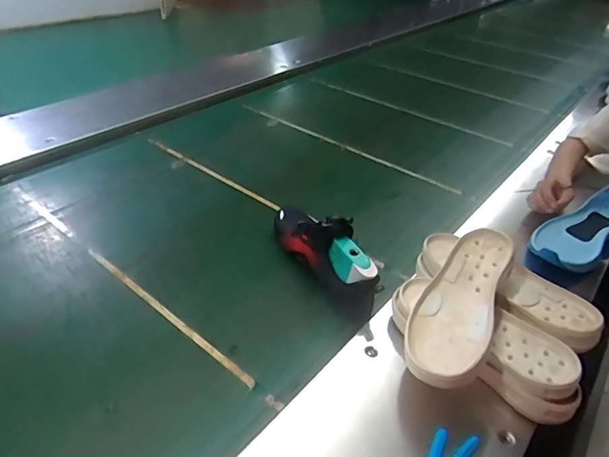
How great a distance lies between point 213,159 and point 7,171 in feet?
1.407

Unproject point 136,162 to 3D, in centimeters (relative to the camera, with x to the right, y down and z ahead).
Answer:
(-36.3, -14.3, 98.1)

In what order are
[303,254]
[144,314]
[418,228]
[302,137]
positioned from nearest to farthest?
1. [144,314]
2. [303,254]
3. [418,228]
4. [302,137]

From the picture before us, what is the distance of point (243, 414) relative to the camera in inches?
21.60

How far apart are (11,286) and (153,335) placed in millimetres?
253

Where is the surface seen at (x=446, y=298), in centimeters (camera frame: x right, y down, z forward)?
(18.1, 8.9, 57.9)

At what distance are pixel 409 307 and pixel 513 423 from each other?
178mm

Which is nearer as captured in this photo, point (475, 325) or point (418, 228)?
point (475, 325)

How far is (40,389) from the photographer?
1.807 ft

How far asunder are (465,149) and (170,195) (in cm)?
73.0

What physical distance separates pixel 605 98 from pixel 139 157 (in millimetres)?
1336

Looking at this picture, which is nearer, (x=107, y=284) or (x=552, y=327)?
(x=552, y=327)

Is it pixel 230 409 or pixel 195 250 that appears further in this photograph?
pixel 195 250

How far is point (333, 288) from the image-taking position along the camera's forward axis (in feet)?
2.179

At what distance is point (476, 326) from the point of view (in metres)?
0.548

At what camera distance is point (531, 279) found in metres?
0.626

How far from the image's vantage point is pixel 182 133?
1134mm

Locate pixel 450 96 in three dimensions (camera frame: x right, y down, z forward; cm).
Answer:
(48.9, -44.2, 152.5)

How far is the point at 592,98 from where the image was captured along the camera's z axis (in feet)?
4.461

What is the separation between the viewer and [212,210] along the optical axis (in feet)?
2.752

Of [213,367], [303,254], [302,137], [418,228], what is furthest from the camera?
[302,137]

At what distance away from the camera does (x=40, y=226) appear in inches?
31.82

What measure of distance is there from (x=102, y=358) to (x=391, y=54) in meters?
1.341
